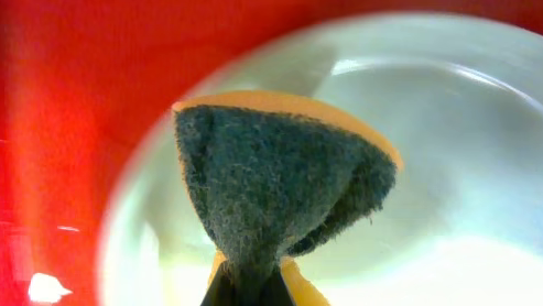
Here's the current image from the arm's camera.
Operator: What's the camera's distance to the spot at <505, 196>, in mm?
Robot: The depth is 122 millimetres.
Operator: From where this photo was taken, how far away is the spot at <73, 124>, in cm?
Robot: The spot at <73, 124> sits about 13 centimetres away.
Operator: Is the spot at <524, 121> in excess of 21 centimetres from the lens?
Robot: no
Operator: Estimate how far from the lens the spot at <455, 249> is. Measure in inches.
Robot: Maybe 5 inches.
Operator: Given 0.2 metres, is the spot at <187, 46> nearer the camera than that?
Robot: yes
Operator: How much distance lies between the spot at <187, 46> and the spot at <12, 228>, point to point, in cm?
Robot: About 10 centimetres.
